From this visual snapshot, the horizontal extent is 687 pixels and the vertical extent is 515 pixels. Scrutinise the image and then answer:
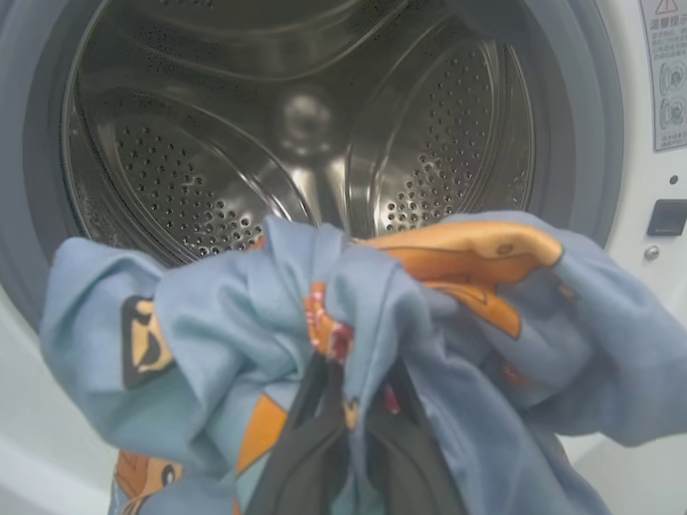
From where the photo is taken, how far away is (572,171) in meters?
0.260

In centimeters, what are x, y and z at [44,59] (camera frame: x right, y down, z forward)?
(-13.0, -8.6, 22.2)

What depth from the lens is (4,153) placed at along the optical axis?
0.232 meters

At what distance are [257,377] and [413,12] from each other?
523 millimetres

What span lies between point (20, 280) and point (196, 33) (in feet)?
1.171

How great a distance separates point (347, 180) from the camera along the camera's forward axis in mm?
596

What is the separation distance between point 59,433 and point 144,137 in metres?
0.366

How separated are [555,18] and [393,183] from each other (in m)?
0.378

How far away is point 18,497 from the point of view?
0.289 meters

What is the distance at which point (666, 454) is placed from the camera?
328 millimetres

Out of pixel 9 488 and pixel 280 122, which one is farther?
pixel 280 122

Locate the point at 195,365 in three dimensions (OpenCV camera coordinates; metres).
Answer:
(-0.028, 0.020, 0.091)

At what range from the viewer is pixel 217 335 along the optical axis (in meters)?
0.093

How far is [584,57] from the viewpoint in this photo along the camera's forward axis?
0.235 meters

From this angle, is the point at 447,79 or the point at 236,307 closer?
the point at 236,307

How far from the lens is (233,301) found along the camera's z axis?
0.322 feet

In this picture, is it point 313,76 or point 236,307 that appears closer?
point 236,307

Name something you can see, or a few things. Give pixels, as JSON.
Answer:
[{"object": "bunched cloth", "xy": [528, 332]}]
